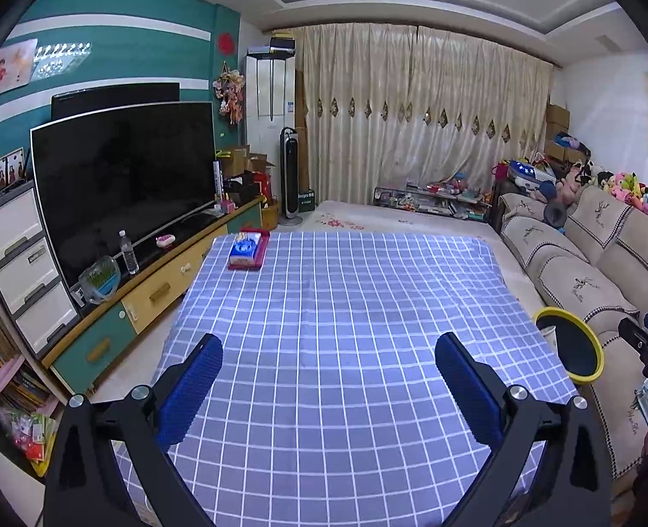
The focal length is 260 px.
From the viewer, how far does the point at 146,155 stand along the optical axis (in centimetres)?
121.8

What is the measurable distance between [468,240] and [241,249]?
0.531 m

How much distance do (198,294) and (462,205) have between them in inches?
102.87

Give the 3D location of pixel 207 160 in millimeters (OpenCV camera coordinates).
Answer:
(-891, -783, 1751)

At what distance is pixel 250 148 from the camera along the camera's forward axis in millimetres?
2305

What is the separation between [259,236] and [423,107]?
263.7 cm

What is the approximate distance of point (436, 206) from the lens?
7.902 feet

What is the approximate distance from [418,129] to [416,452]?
2.906 m

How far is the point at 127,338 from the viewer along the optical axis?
1015 millimetres

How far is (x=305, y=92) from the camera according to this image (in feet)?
8.042

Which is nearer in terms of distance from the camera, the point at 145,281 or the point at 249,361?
the point at 249,361

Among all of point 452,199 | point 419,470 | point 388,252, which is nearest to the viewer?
point 419,470

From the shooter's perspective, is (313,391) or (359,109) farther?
(359,109)

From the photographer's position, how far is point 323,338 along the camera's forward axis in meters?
0.347

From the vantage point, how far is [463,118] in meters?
2.182

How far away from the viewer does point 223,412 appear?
24.0 centimetres

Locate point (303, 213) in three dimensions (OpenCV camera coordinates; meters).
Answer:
(-0.211, -0.514, 2.651)

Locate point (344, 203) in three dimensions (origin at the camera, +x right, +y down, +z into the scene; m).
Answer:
(0.211, -0.624, 2.698)

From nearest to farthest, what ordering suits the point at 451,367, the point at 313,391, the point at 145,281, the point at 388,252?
the point at 451,367
the point at 313,391
the point at 388,252
the point at 145,281

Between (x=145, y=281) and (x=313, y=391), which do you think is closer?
(x=313, y=391)

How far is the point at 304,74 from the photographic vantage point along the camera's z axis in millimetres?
2347

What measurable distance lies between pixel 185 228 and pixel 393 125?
7.439 ft

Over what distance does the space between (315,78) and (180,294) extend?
8.285 feet
